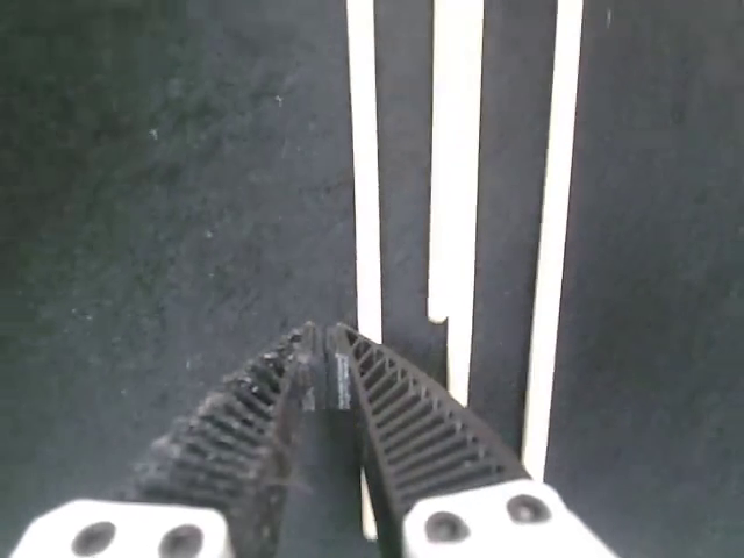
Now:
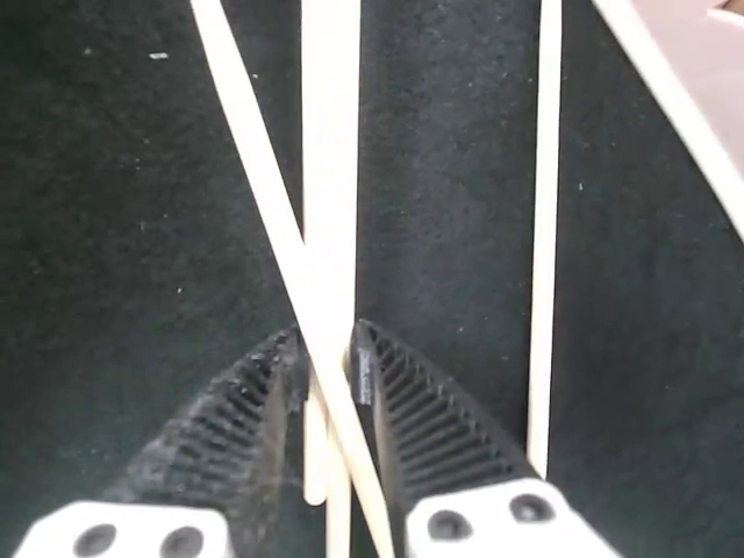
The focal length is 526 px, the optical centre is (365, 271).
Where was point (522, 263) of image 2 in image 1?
[537, 115]
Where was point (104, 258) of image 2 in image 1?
[72, 101]
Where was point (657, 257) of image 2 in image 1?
[687, 111]
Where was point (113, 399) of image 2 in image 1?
[93, 257]
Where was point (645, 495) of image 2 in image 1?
[659, 369]
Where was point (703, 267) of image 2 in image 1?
[737, 125]
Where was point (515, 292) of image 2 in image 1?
[528, 148]
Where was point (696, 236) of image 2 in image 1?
[731, 89]
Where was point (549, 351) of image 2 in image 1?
[562, 215]
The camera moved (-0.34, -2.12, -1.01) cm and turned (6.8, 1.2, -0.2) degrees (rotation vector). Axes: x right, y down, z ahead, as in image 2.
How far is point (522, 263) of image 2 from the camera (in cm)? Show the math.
In image 1: (537, 115)
Lens distortion: small
Without the rotation = (537, 115) rotated by (-6.8, -1.2, 0.2) degrees = (521, 182)
Parallax in y = 182 - 263 = -81 px
Pixels from centre = 182 - 271 = -89 px
Depth = (focal length * move down - pixels from centre * move ahead) / parallax = (526 * (-2.12) - (-89) * (-1.01)) / (-81) = (-1115.12 - 89.89) / (-81) = -1205.01 / (-81) = 14.9 cm
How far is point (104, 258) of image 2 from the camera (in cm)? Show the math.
In image 1: (72, 101)
Lens distortion: small
Without the rotation = (72, 101) rotated by (-6.8, -1.2, 0.2) degrees = (67, 165)
Parallax in y = 165 - 258 = -93 px
Pixels from centre = 165 - 271 = -106 px
Depth = (focal length * move down - pixels from centre * move ahead) / parallax = (526 * (-2.12) - (-106) * (-1.01)) / (-93) = (-1115.12 - 107.06) / (-93) = -1222.18 / (-93) = 13.1 cm
